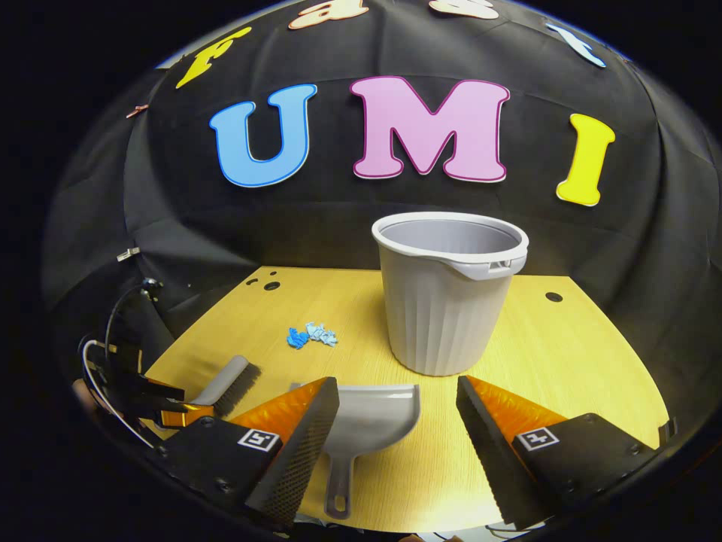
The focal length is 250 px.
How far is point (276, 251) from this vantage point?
2.373 ft

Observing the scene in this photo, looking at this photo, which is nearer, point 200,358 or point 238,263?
point 200,358

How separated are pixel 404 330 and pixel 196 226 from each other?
2.636 feet

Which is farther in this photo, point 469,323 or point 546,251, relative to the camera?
point 546,251

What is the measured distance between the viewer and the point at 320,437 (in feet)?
0.31

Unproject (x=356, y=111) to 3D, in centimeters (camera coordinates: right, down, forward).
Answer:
(-2.4, -38.4, 40.5)

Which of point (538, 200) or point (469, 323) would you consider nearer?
point (469, 323)

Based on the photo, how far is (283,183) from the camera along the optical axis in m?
0.55

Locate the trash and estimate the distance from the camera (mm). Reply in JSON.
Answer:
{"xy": [313, 334], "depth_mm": 457}

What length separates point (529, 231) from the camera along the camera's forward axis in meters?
0.46

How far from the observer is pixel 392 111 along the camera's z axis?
0.39 m

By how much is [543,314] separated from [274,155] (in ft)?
2.47

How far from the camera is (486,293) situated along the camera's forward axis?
0.772 feet

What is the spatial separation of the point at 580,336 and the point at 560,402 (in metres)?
0.19

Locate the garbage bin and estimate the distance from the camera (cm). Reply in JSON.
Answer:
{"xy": [447, 297], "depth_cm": 24.7}

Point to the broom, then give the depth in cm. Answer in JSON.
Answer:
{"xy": [228, 382], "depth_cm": 30.8}

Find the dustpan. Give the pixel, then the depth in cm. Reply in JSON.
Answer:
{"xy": [371, 418], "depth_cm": 27.9}

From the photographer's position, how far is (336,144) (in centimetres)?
46.5

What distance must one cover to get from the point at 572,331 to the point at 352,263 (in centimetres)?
59.6

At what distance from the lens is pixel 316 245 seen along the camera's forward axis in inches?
26.42

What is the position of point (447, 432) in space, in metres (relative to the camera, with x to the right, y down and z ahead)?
(0.107, 0.246, 0.238)
